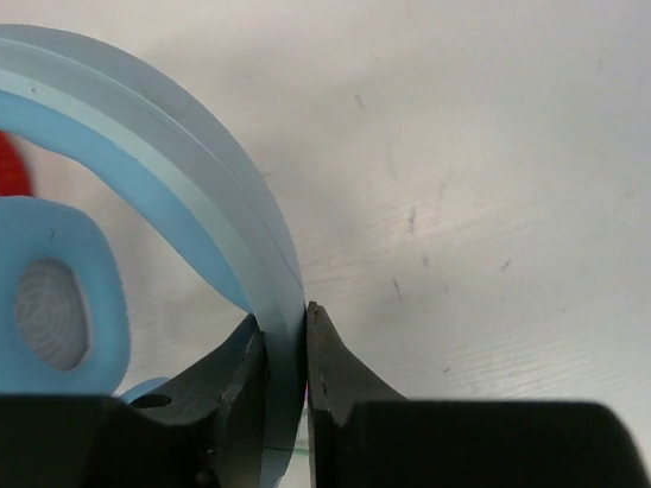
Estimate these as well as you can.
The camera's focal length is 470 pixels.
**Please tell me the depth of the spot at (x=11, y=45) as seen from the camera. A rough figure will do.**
Roughly 11 centimetres.

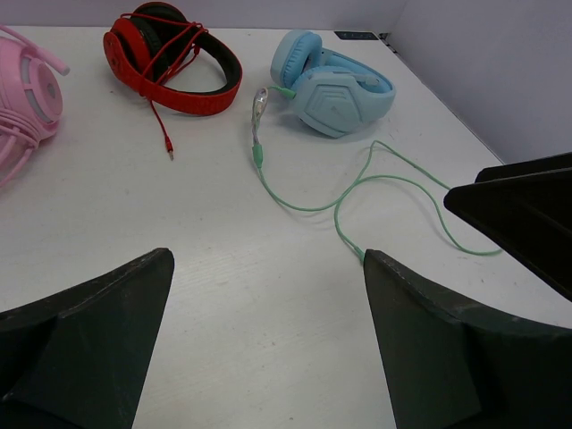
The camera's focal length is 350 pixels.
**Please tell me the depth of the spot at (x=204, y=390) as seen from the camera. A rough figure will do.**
Roughly 30 centimetres.

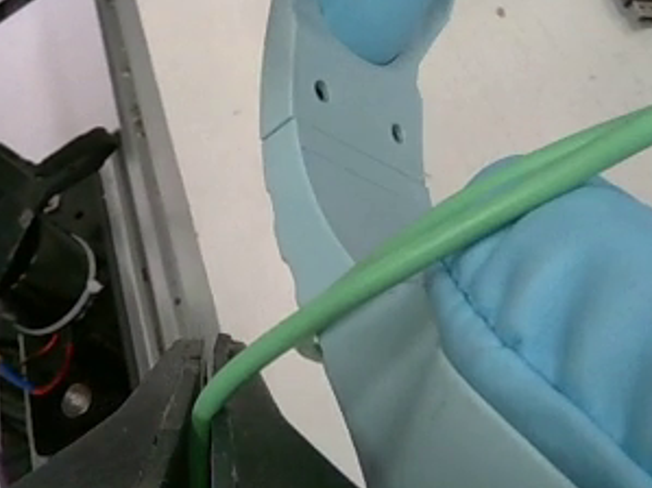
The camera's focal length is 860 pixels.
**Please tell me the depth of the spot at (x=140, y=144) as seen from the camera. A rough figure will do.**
Roughly 57 centimetres.

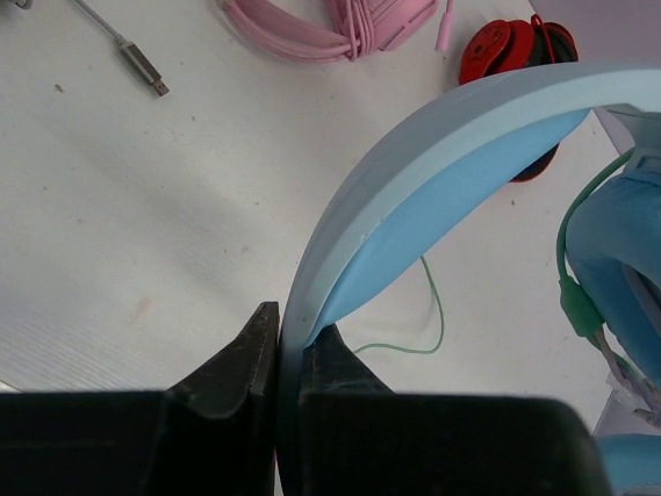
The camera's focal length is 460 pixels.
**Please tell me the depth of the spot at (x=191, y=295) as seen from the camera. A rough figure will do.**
Roughly 41 centimetres.

